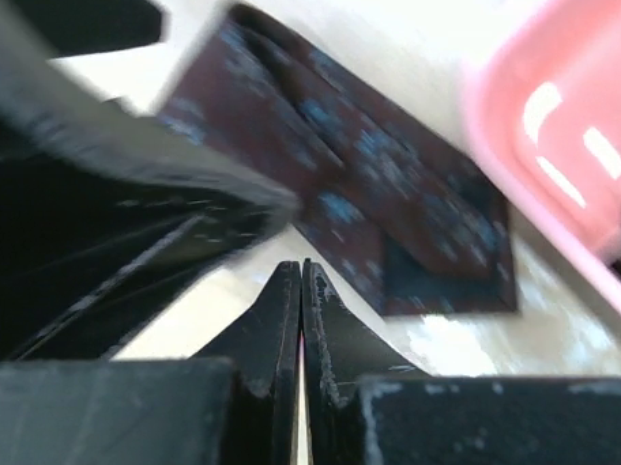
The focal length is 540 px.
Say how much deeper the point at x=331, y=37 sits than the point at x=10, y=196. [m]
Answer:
About 0.175 m.
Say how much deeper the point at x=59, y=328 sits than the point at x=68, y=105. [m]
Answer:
About 0.030 m.
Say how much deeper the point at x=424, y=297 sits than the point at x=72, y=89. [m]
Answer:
About 0.167 m.
